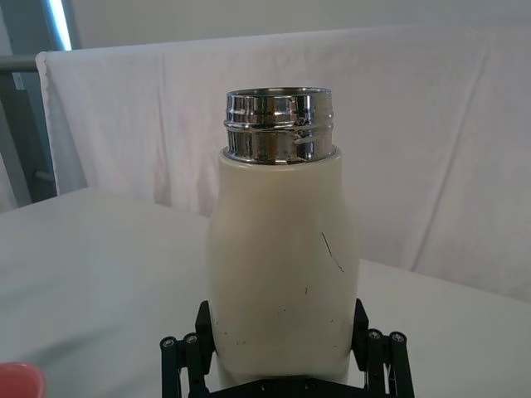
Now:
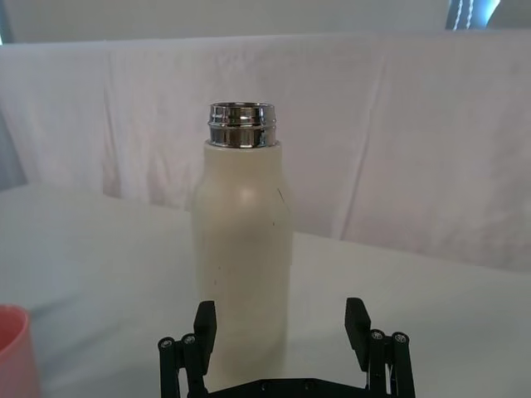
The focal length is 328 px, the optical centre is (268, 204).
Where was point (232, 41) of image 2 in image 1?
[293, 37]
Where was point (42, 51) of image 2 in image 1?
[102, 56]
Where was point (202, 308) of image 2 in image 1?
on the gripper
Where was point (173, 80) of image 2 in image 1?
[227, 82]
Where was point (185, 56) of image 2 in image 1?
[240, 56]
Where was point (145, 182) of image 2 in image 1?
[195, 190]
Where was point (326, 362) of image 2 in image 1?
out of view
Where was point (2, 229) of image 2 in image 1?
[54, 237]
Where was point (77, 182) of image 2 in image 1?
[130, 186]
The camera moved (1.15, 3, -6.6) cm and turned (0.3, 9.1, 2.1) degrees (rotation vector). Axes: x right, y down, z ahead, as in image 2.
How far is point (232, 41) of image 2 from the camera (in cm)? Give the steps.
Match in image 1: (293, 37)
Lens distortion: small
Corrected for the turn = (293, 37) rotated by (-0.3, -9.1, -2.1) degrees = (235, 39)
Shift in x = 235 − 232 = 3 px, too small to triangulate
Depth by eye ≈ 55.3 cm
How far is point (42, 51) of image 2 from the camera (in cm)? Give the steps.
Match in image 1: (102, 56)
Lens distortion: small
Corrected for the turn = (102, 56) rotated by (-0.3, -9.1, -2.1) degrees = (25, 51)
Shift in x = 25 − 42 = -17 px
Pixels from centre = 25 − 268 = -243 px
Depth = (focal length × move right − pixels from centre × move ahead) / shift = (328 × 1.15 − (-243) × (-6.6)) / (-17) = (377.2 − 1603.8) / (-17) = -1226.6 / (-17) = 72.2 cm
